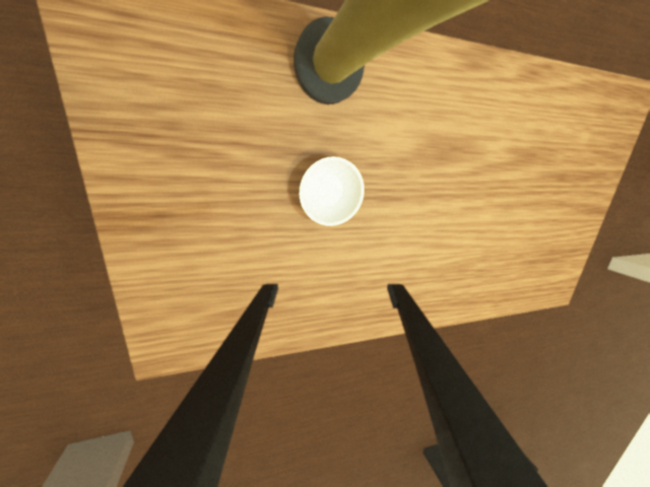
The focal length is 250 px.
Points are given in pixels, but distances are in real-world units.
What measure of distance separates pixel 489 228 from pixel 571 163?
0.216m

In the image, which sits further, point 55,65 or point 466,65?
point 466,65

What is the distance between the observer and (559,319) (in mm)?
1818

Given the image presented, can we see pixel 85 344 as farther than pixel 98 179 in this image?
Yes

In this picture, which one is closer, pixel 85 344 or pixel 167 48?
pixel 167 48

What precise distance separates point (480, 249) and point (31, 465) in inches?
73.20

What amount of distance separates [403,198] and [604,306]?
8.560ft

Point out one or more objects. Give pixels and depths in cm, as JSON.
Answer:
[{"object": "bowl", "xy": [331, 191], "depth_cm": 38.0}]

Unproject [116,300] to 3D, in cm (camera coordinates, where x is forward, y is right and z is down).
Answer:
(34.7, -28.9, 8.0)

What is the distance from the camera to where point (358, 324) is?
1.593 ft

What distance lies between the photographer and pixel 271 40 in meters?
0.302

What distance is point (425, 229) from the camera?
1.502 ft

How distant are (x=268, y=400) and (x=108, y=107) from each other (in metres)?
1.393

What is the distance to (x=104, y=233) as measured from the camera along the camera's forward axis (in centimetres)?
31.8

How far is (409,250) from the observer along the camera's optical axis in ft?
1.519

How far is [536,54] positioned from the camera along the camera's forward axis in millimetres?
1083

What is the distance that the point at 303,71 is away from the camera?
0.998ft

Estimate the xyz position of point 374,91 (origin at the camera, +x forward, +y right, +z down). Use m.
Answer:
(0.354, 0.070, -0.215)
